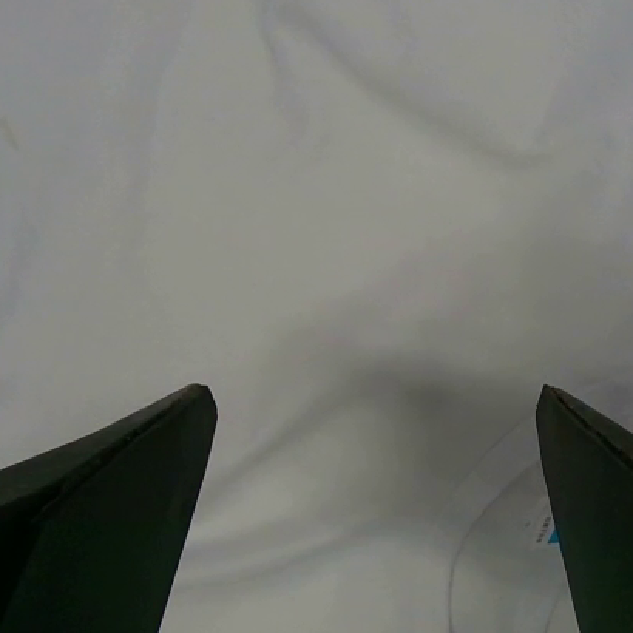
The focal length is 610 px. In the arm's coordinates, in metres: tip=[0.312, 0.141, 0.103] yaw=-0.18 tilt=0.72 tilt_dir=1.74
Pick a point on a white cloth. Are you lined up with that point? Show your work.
White cloth: pixel (374, 193)
Spot straight below the gripper: (452, 326)
Error right in the picture ≈ -0.031 m
Error up in the picture ≈ 0.050 m
Picture right, in the arm's axes = (cos(yaw), sin(yaw)) = (cos(-0.18), sin(-0.18)) = (0.984, -0.179)
Picture up, in the arm's axes = (-sin(yaw), cos(yaw)) = (0.179, 0.984)
Move = error right · picture right + error up · picture up = -0.031 · (0.984, -0.179) + 0.050 · (0.179, 0.984) = (-0.022, 0.055) m
Target = tip + move = (0.312, 0.141) + (-0.022, 0.055) = (0.290, 0.196) m
Distance to move = √((-0.022)² + 0.055²) = 0.059 m
Lined up (within 0.02 m)? 0.059 ≥ 0.02, so no
